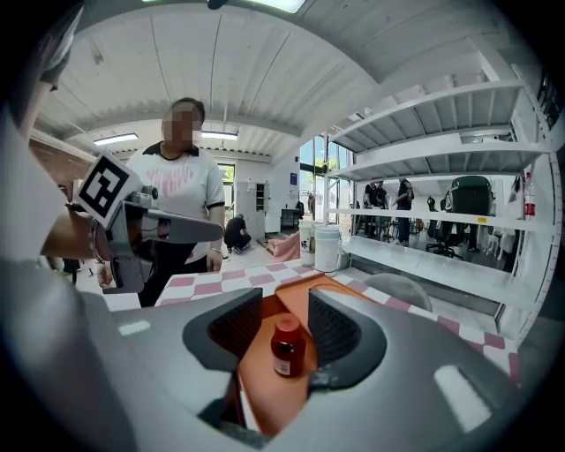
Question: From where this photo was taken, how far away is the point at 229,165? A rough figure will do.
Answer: 395 cm.

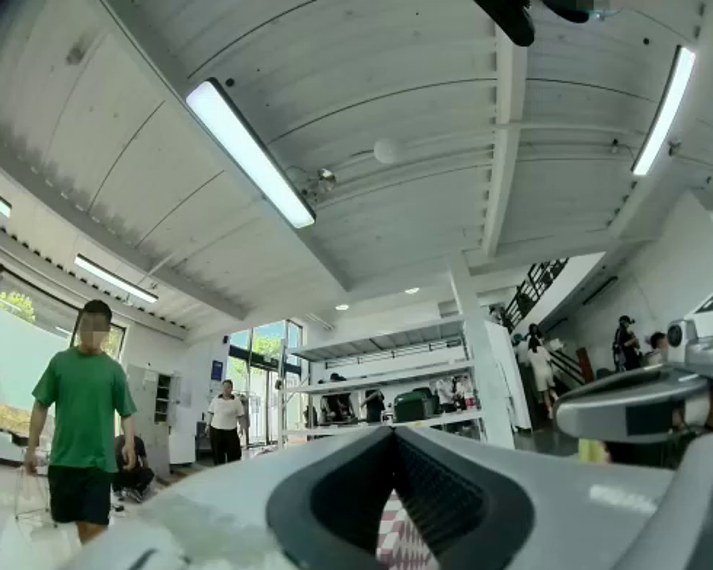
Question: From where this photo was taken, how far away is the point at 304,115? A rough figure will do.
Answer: 129 cm.

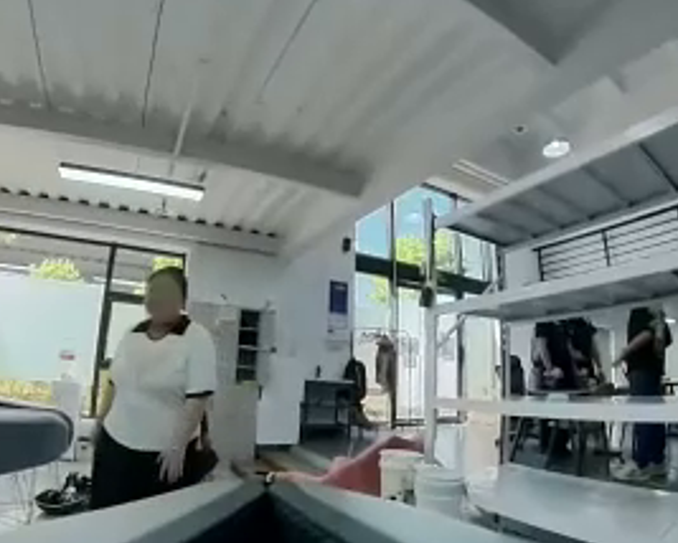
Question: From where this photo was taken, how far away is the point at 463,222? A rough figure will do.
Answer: 181 cm.

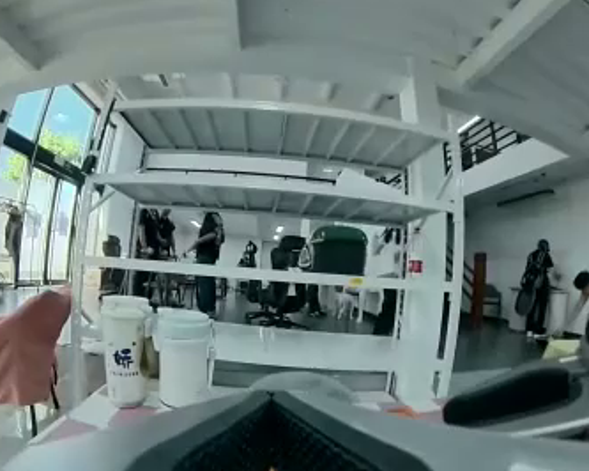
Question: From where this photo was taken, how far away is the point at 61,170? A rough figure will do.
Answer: 413 cm.

